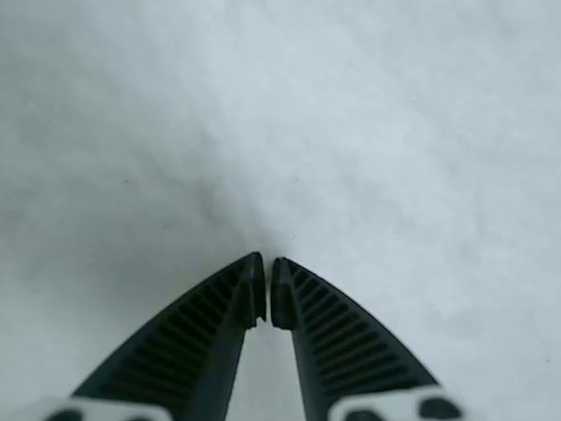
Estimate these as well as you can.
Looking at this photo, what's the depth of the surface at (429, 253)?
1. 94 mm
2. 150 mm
2.
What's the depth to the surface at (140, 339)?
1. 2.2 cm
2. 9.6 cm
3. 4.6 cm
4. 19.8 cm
2.
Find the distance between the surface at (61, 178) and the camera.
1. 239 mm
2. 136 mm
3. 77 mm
2.
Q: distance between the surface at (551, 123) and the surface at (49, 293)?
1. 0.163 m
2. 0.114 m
1.
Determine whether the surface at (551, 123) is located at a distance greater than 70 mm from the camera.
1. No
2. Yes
2.
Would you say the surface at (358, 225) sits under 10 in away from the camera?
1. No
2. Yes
2.
